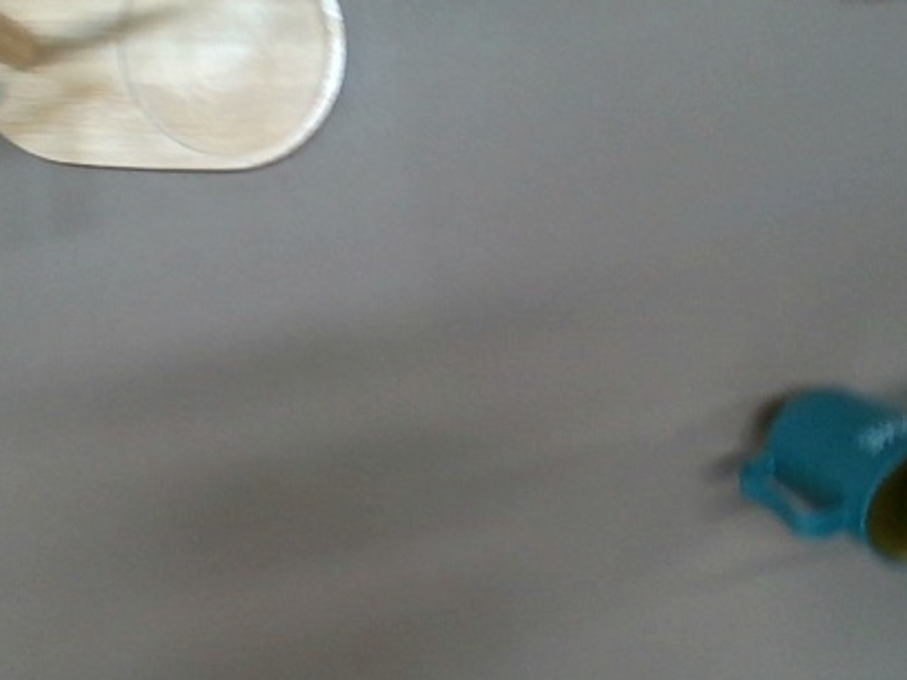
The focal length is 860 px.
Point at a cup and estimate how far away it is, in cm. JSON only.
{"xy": [848, 463], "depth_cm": 48.1}
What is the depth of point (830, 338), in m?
0.561
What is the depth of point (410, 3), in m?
0.493
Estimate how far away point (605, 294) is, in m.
0.544
